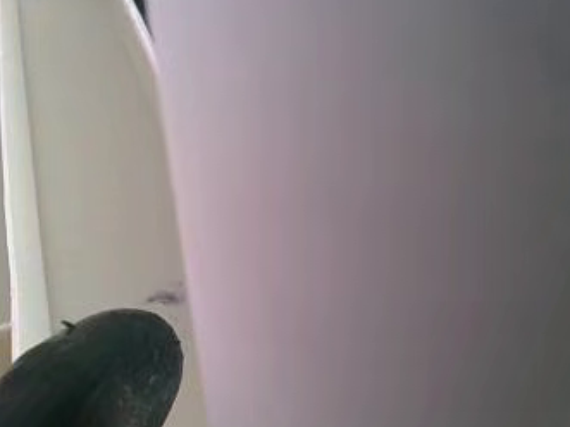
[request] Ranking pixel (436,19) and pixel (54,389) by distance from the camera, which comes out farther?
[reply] pixel (54,389)
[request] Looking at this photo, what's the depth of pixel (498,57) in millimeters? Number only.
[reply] 45
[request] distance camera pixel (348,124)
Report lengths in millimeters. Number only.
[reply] 49
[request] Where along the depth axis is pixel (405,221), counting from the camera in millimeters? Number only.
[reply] 50
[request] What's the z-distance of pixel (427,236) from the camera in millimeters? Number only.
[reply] 50
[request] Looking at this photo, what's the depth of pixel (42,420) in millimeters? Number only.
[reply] 64
